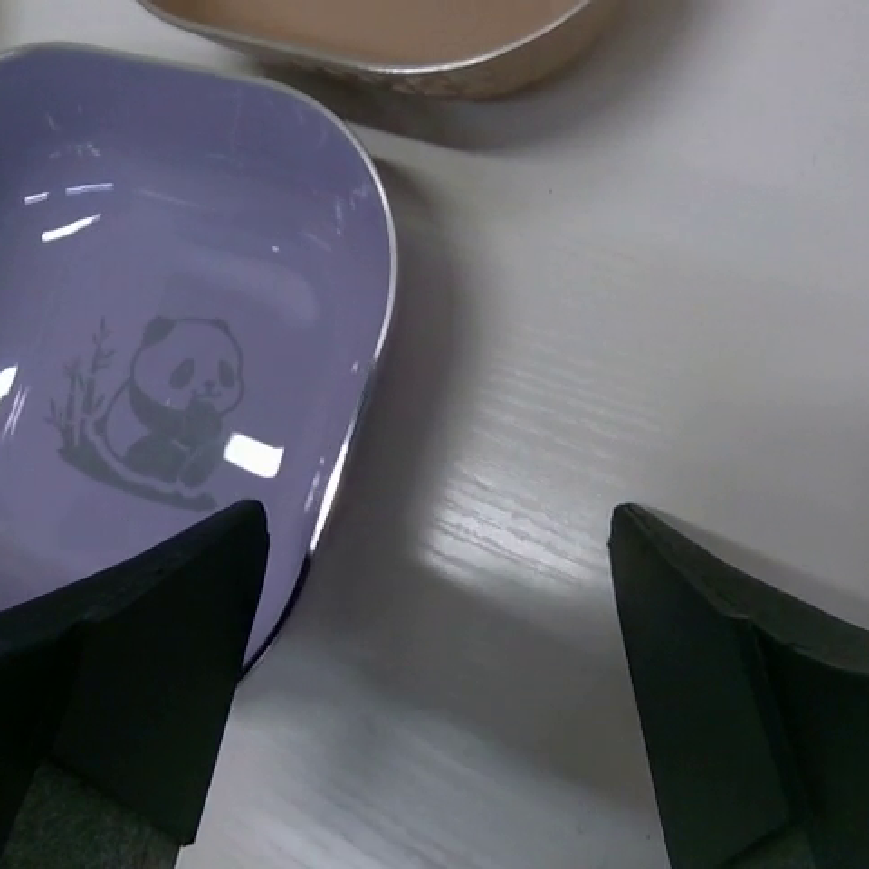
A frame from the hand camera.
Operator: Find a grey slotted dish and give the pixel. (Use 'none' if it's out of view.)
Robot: none
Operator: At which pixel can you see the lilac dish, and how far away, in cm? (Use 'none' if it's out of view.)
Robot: (122, 344), 19.1 cm
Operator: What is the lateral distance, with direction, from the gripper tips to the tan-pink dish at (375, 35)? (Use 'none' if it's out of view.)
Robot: 1.8 cm to the left.
